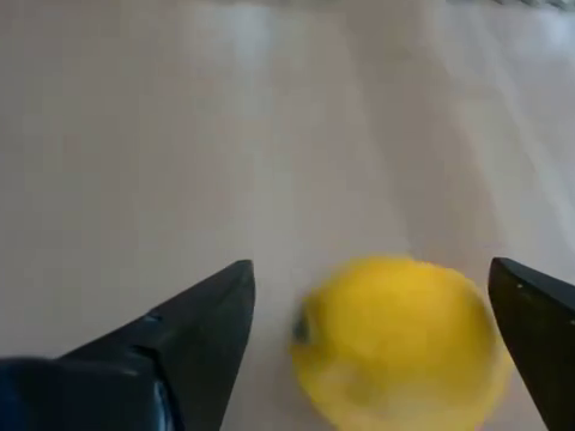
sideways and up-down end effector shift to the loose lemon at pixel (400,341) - right by 0.2 inches; down by 0.1 inches
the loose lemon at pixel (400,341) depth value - 3.5 inches
